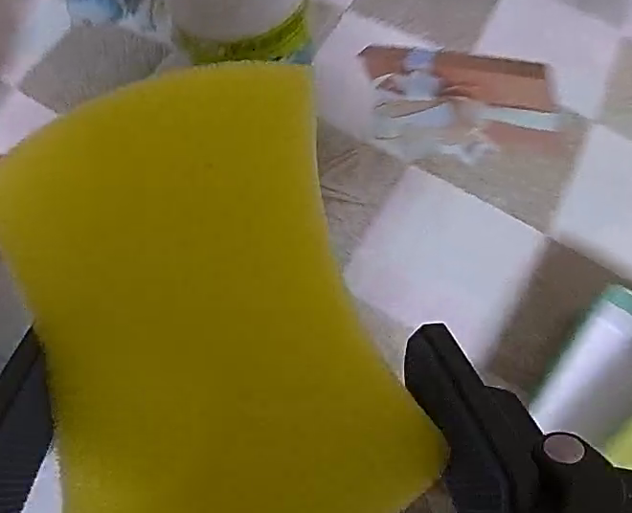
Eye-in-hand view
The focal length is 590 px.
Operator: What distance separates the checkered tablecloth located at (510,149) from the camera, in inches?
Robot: 9.7
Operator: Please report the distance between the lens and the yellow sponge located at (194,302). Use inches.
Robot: 3.8
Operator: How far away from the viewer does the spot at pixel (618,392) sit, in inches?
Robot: 8.2
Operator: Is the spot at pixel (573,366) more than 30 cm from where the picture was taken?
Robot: No.
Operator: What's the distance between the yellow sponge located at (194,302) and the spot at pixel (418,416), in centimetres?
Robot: 4.3
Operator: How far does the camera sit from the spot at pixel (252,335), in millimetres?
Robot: 97
